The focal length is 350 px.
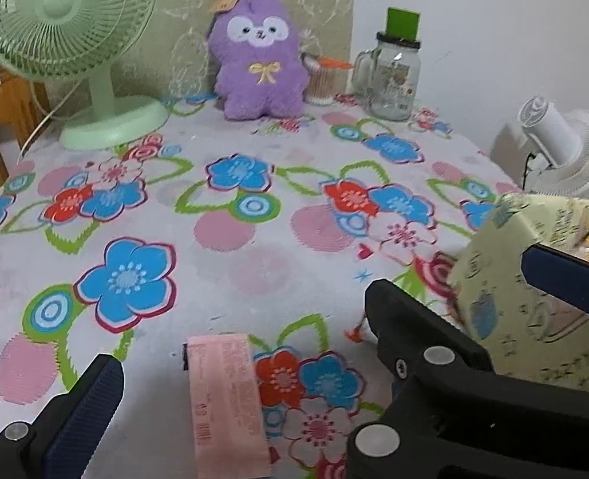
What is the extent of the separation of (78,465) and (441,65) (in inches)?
31.72

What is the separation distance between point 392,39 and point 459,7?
27.8 cm

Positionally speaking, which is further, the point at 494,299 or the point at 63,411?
the point at 494,299

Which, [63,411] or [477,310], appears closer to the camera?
[63,411]

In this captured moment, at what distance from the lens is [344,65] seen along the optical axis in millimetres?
507

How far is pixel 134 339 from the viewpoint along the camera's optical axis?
21.2 centimetres

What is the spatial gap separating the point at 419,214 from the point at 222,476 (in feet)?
0.974

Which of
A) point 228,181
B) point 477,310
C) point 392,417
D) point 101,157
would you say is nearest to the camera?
point 392,417

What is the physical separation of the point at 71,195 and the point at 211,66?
0.356m

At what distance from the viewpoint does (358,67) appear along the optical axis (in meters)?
0.521

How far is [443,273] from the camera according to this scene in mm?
286

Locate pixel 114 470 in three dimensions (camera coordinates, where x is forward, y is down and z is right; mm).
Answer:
(145, 127, -96)

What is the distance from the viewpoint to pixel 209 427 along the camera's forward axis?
0.166 metres

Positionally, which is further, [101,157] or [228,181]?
[101,157]

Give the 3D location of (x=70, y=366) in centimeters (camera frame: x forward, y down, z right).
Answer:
(18.7, 8.3, -14.6)

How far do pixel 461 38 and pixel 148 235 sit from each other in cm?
71.5

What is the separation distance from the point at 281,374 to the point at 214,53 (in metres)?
0.469

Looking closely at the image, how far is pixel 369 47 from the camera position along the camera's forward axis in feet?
1.939

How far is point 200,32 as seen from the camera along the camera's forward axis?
0.510m

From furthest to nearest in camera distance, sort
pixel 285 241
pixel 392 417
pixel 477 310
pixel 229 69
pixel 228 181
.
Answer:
pixel 229 69 → pixel 228 181 → pixel 285 241 → pixel 477 310 → pixel 392 417

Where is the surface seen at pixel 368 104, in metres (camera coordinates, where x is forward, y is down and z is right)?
(0.543, -0.221, 0.125)

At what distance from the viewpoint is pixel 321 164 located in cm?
40.6

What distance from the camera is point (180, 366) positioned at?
0.663 feet
